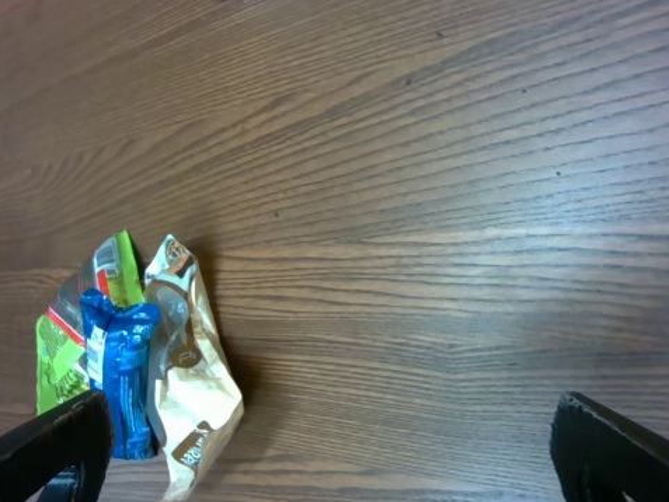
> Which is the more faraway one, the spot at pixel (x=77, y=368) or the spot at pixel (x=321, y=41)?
The spot at pixel (x=77, y=368)
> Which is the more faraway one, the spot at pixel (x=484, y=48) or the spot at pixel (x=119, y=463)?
The spot at pixel (x=119, y=463)
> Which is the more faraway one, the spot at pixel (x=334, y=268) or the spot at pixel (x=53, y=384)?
The spot at pixel (x=53, y=384)
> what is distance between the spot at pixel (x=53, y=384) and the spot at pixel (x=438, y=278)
About 39.6 centimetres
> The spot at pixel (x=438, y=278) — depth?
About 30.3 centimetres
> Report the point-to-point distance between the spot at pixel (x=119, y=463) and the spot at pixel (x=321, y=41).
About 44.6 centimetres
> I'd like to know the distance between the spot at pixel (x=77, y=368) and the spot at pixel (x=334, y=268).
About 27.2 centimetres
